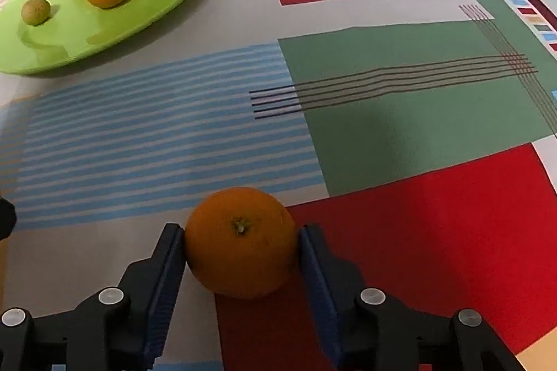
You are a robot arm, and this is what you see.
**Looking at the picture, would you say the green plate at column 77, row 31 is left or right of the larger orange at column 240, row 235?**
Left

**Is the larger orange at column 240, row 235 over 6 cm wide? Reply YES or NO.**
NO

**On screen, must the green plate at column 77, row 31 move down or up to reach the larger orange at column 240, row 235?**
Down

